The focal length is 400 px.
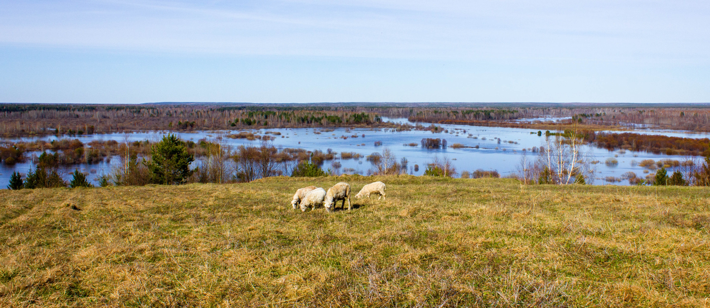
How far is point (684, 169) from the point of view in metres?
39.8

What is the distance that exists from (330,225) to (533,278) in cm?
428

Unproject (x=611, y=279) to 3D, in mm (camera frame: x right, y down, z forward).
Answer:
(3282, 1606, 5137)

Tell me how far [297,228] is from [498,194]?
7503 mm

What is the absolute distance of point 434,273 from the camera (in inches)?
210

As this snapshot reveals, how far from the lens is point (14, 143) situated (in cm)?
6506

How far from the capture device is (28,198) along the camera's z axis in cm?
1242

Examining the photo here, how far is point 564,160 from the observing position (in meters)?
34.7

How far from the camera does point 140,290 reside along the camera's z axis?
5.07 metres

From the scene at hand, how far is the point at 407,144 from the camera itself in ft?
230

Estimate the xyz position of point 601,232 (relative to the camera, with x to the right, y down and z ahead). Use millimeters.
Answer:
(4319, 1379, 7023)

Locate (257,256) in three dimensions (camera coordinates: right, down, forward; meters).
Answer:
(-1.51, 1.58, 6.21)

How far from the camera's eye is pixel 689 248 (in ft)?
19.4

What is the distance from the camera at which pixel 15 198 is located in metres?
12.6

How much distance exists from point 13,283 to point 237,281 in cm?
290

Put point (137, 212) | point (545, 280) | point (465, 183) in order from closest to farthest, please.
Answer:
point (545, 280), point (137, 212), point (465, 183)

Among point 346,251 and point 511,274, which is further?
point 346,251

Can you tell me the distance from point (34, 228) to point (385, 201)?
8.11m

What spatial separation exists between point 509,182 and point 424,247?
15462 millimetres

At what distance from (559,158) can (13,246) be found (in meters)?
40.3

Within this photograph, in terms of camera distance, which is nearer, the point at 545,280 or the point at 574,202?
the point at 545,280

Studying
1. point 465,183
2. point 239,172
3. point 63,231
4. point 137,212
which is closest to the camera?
point 63,231

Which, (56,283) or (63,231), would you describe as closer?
(56,283)
